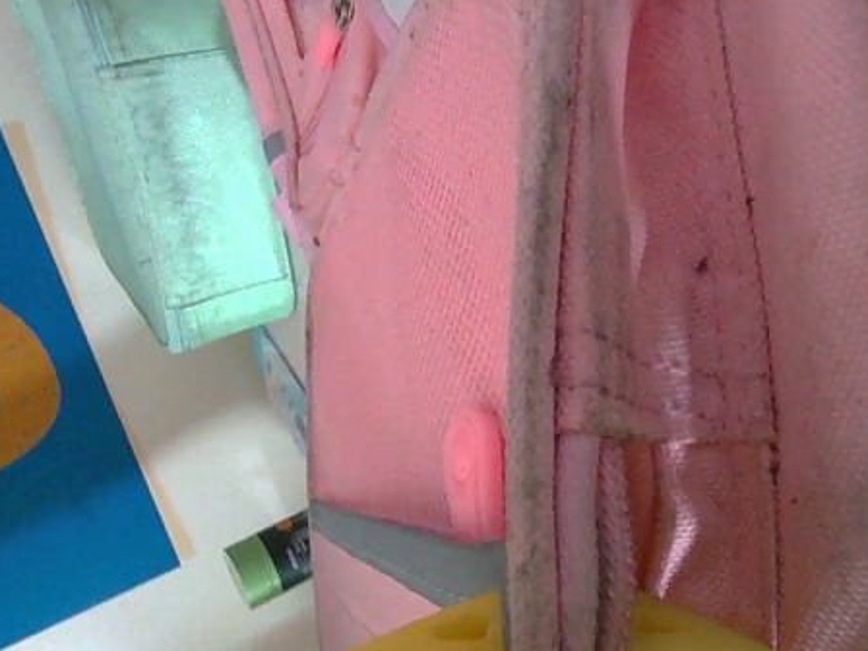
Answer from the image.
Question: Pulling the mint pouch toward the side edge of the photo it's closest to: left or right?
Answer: left

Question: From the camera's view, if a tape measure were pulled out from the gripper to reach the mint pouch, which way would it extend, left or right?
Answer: left

